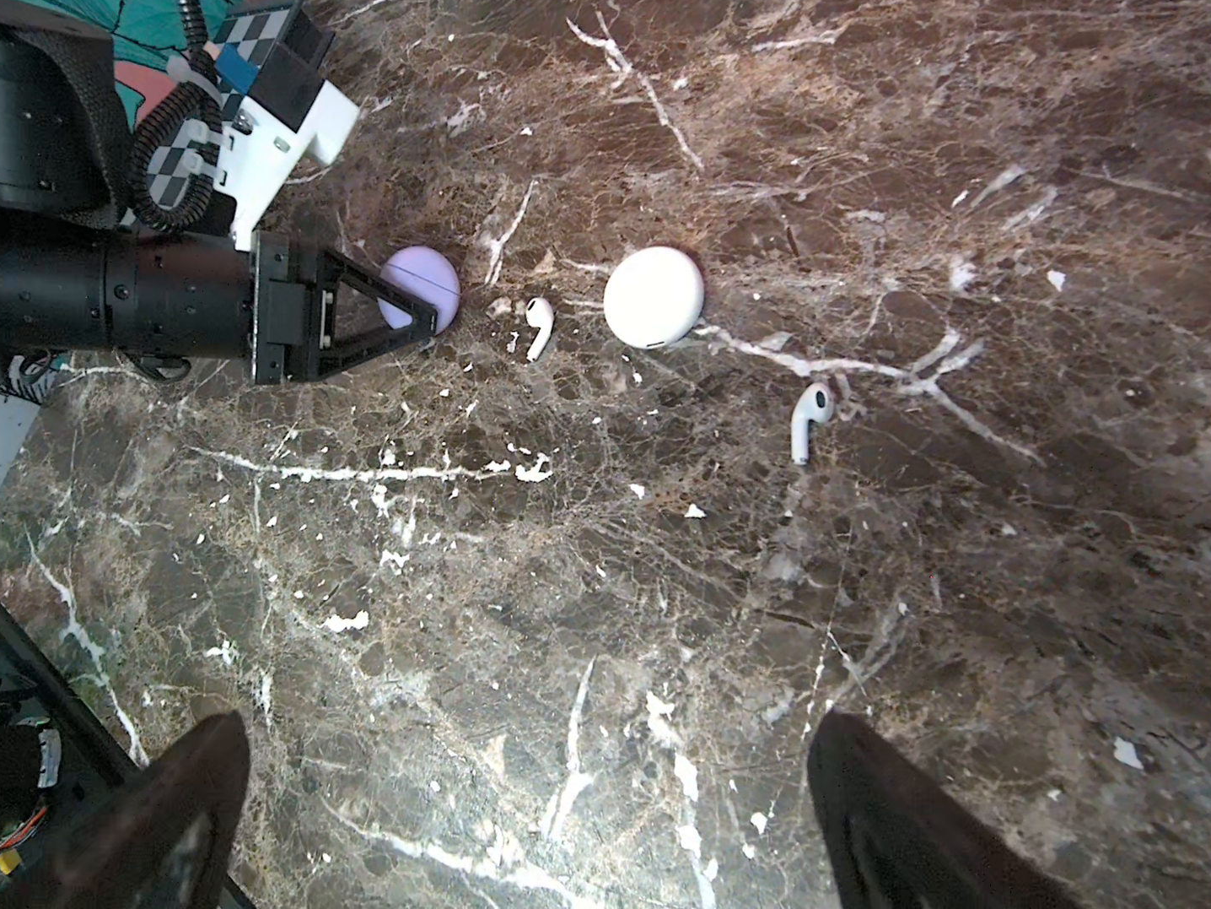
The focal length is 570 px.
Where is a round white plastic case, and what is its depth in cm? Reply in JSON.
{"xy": [653, 298], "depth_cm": 27.9}
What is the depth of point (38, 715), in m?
0.417
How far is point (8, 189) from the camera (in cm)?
20.4
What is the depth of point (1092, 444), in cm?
20.4
